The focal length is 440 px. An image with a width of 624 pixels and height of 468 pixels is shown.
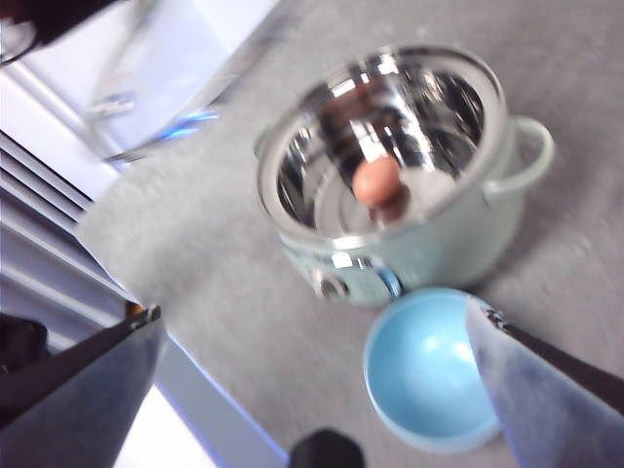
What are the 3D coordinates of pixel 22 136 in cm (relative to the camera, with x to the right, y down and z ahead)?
(-85.8, -28.0, 127.4)

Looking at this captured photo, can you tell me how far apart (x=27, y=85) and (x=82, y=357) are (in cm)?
142.4

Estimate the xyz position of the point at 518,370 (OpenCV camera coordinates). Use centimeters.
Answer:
(4.7, 3.3, 10.5)

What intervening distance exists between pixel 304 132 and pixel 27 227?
4.257 feet

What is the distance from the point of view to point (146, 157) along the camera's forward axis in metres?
0.845

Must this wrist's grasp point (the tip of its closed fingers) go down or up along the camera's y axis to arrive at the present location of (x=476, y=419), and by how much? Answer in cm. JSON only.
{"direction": "down", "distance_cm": 12.2}

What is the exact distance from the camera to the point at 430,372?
385mm

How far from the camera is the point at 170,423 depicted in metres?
0.489

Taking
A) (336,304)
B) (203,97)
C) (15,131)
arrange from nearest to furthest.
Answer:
(336,304) → (203,97) → (15,131)

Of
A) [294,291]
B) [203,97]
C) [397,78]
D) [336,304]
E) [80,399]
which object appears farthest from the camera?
[203,97]

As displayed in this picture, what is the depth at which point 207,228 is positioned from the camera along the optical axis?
648mm

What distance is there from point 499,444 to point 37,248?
1.536 m

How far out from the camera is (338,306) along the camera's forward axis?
0.477 m

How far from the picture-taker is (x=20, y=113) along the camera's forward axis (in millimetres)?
1243

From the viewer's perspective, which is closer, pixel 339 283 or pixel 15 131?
pixel 339 283

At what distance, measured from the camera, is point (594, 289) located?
0.378 metres

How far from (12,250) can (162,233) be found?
3.240ft

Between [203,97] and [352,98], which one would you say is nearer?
[352,98]

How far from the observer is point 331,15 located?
856 mm

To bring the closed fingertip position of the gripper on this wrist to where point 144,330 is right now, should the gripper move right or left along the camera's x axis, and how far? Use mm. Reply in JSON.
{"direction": "left", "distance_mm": 44}

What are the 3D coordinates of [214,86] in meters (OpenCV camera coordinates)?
(-0.213, -0.297, 0.895)

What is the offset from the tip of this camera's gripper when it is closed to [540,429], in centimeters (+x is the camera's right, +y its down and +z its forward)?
(4.9, 1.7, -3.7)

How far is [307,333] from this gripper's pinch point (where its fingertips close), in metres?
0.351

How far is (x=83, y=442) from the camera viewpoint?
0.090 meters

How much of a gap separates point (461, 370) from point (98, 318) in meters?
1.599

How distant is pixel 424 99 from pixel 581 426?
0.404 m

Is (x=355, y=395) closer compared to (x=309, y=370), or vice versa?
(x=355, y=395)
